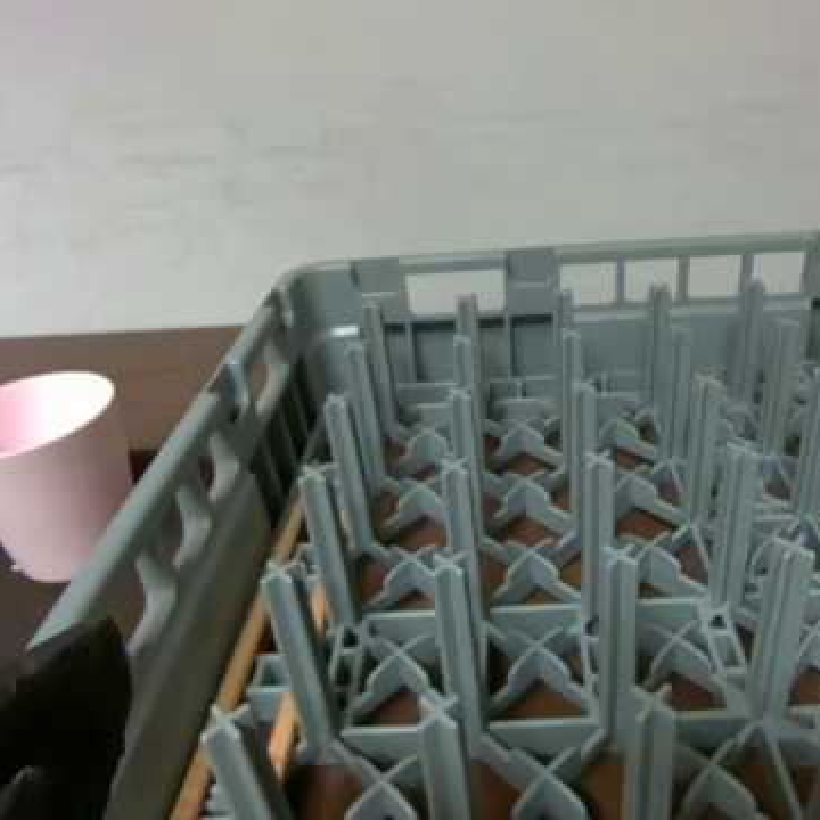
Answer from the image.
The pale pink cup is on the left or the right of the end effector?
=> left
If we only count the gripper's forward direction, how far is the pale pink cup from the fingertips, in centimeters?
=> 20.0
